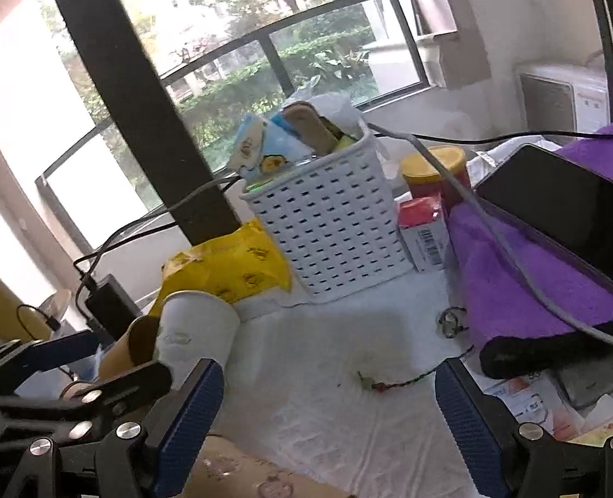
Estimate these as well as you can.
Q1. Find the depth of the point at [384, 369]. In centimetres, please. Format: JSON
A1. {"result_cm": 20.7}

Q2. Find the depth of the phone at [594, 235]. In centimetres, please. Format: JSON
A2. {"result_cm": 14.9}

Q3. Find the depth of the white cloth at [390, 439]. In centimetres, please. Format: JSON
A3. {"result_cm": 16.4}

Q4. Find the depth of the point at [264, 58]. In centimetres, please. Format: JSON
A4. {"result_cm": 167.6}

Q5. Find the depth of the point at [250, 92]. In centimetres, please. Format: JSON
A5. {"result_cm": 175.1}

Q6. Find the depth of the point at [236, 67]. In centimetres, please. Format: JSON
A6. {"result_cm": 167.5}

